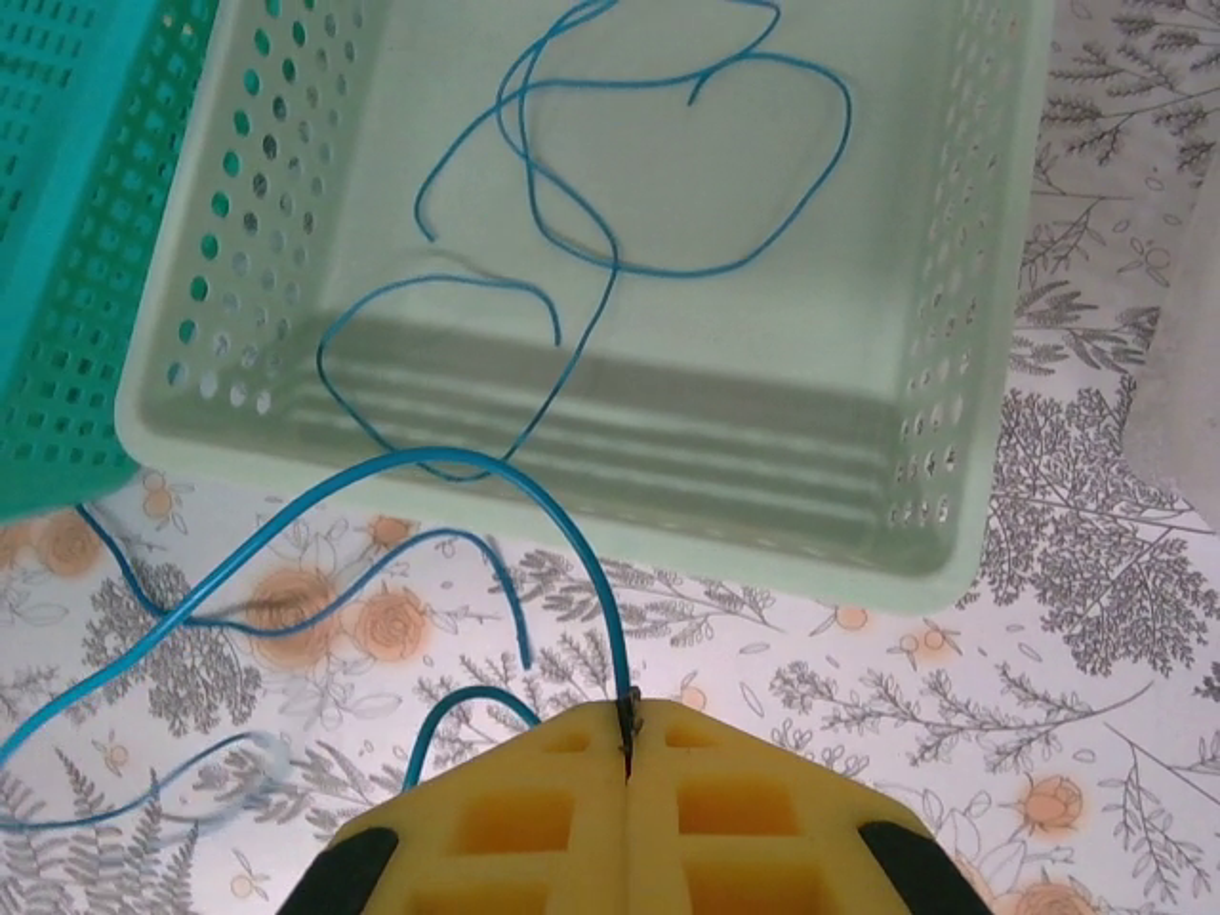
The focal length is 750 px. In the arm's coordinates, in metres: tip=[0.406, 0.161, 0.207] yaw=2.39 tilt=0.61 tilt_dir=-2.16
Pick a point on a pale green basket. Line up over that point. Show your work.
Pale green basket: pixel (782, 424)
Going straight down, the gripper lands at: (678, 633)
Offset right in the picture ≈ 0.042 m
Offset up in the picture ≈ 0.078 m
Picture right, in the arm's axes = (cos(yaw), sin(yaw)) = (cos(2.39), sin(2.39)) = (-0.731, 0.683)
Picture up, in the arm's axes = (-sin(yaw), cos(yaw)) = (-0.683, -0.731)
Move = offset right · picture right + offset up · picture up = 0.042 · (-0.731, 0.683) + 0.078 · (-0.683, -0.731) = (-0.084, -0.028) m
New position = tip + move = (0.406, 0.161) + (-0.084, -0.028) = (0.322, 0.133) m
Length of the move = √((-0.084)² + (-0.028)²) = 0.089 m
Lined up already (within 0.02 m)? 0.089 ≥ 0.02, so no
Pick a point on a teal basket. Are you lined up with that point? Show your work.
Teal basket: pixel (100, 75)
Going straight down, the gripper lands at: (678, 633)
Offset right in the picture ≈ -0.158 m
Offset up in the picture ≈ 0.167 m
Picture right, in the arm's axes = (cos(yaw), sin(yaw)) = (cos(2.39), sin(2.39)) = (-0.731, 0.683)
Picture up, in the arm's axes = (-sin(yaw), cos(yaw)) = (-0.683, -0.731)
Move = offset right · picture right + offset up · picture up = -0.158 · (-0.731, 0.683) + 0.167 · (-0.683, -0.731) = (0.001, -0.230) m
New position = tip + move = (0.406, 0.161) + (0.001, -0.230) = (0.407, -0.069) m
Length of the move = √(0.001² + (-0.230)²) = 0.230 m
Lined up (within 0.02 m)? 0.230 ≥ 0.02, so no
